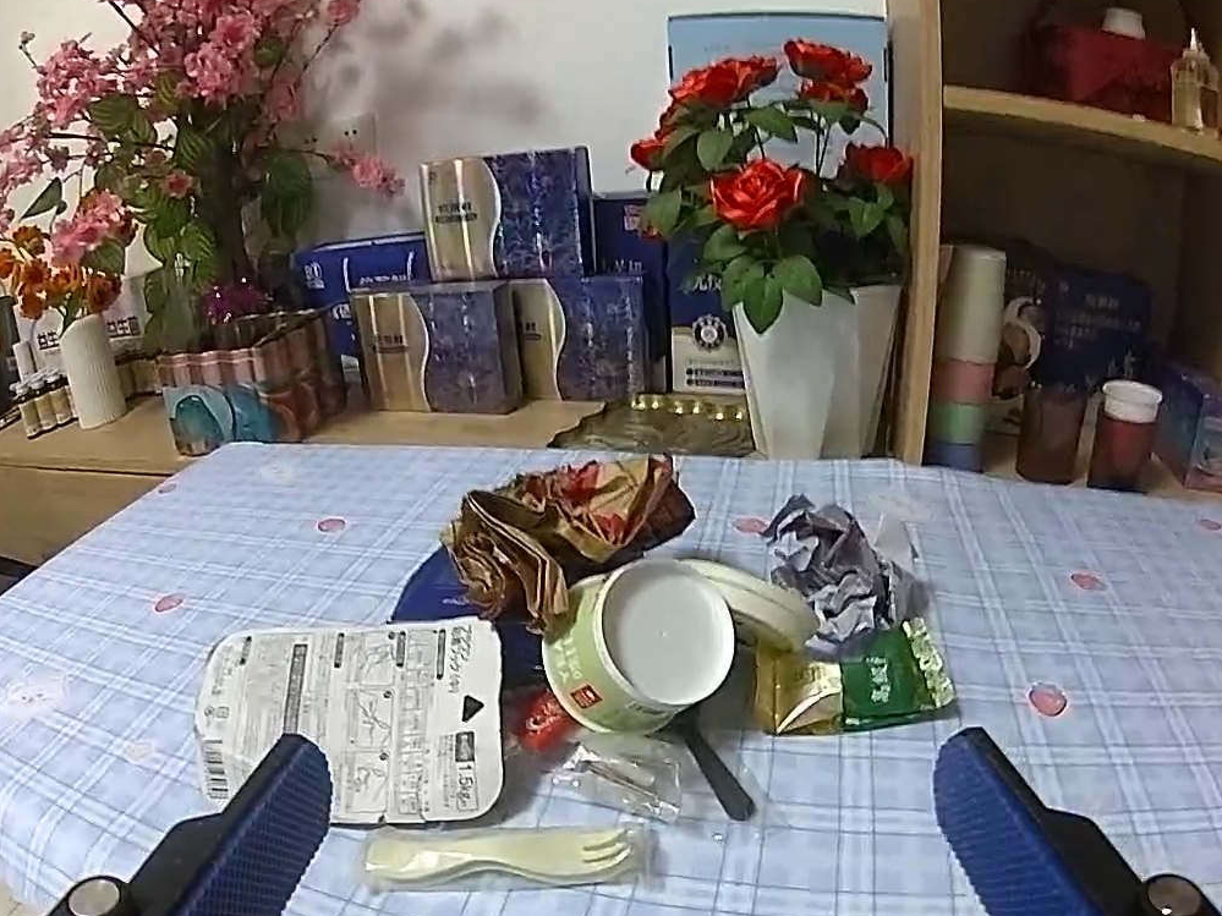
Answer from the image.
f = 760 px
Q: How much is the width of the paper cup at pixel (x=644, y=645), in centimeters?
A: 9.4
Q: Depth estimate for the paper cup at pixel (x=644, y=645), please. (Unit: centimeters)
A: 34.9
